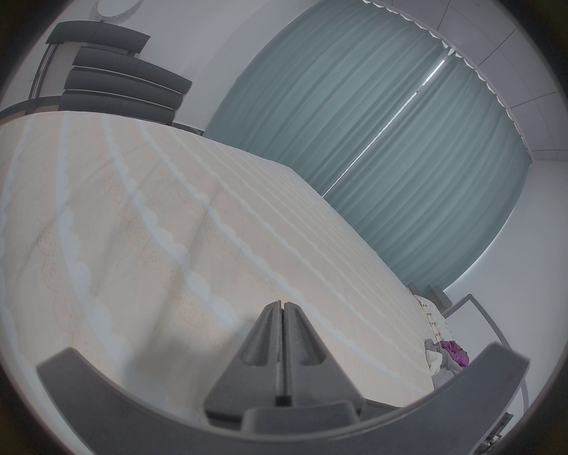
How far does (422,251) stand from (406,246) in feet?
0.61

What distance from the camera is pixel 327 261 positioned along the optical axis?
315 millimetres

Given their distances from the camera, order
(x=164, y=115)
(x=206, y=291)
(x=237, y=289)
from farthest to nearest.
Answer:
(x=164, y=115) > (x=237, y=289) > (x=206, y=291)

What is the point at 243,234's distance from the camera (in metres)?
0.20

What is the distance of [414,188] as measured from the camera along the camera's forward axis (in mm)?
1058

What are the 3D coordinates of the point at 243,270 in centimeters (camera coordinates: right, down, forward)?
(-4.2, 4.5, 15.4)

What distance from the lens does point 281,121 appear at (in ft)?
4.41

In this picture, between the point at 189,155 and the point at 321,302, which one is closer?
the point at 321,302

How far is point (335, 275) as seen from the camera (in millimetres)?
289

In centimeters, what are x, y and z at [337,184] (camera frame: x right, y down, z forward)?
(48.2, -38.6, 130.0)

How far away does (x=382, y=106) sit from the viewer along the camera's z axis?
975 millimetres

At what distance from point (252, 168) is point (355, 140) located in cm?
115.7

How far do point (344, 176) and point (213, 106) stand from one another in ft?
5.62

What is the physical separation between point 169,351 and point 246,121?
190.4cm

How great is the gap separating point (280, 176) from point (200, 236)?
0.56 m

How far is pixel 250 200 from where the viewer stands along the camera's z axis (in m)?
0.28

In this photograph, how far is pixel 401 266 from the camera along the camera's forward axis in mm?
1251

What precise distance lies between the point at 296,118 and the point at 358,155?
68.8 centimetres

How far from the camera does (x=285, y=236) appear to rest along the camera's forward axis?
10.57 inches

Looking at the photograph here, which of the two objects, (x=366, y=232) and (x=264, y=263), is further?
(x=366, y=232)

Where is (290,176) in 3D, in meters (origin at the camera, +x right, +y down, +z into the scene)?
(0.037, -0.297, 0.857)

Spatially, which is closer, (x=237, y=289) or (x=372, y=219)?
(x=237, y=289)

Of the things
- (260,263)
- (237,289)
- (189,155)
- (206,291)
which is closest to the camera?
(206,291)
